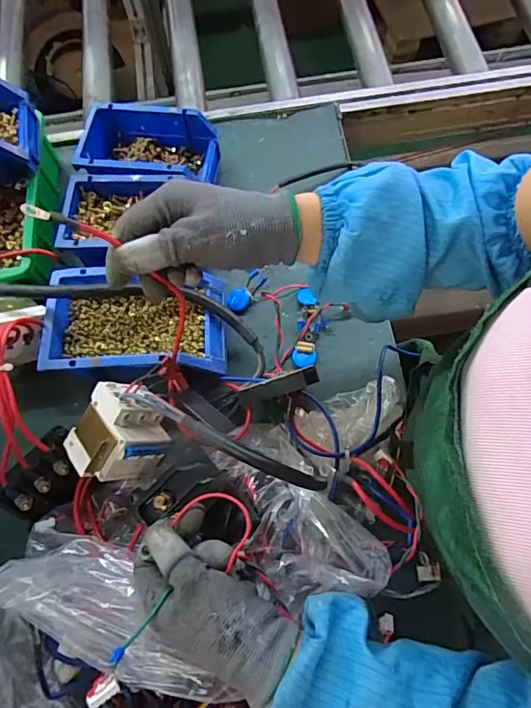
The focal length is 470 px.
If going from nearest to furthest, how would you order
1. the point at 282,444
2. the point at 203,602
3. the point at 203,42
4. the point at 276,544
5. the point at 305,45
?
the point at 203,602 → the point at 276,544 → the point at 282,444 → the point at 305,45 → the point at 203,42

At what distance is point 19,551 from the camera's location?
46.2cm

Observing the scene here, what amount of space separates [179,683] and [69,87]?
1.741 meters

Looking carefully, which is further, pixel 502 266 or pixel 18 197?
pixel 18 197

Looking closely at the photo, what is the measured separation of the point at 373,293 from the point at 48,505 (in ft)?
1.184

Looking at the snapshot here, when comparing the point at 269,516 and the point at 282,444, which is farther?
the point at 282,444

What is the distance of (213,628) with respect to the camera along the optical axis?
1.035ft

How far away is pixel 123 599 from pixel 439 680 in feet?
0.770

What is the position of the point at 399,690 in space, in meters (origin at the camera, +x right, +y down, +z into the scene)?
(0.082, 0.205, 0.288)

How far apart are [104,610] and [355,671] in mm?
192

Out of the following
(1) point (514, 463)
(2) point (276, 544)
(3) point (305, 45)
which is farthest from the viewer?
(3) point (305, 45)

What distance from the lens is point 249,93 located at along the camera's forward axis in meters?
1.009

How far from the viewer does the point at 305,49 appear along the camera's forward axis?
1.573 meters

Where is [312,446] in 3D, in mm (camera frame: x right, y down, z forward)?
(44, 88, 448)

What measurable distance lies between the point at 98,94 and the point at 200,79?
0.538ft

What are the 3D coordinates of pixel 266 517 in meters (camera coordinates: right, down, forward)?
(0.001, 0.141, 0.409)

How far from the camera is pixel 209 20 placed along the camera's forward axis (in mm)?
1720

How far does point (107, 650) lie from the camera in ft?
1.142

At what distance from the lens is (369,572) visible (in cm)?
39.6

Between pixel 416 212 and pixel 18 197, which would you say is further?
pixel 18 197

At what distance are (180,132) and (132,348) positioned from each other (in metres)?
0.307

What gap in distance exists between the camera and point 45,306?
19.31 inches

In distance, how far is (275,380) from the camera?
1.495ft
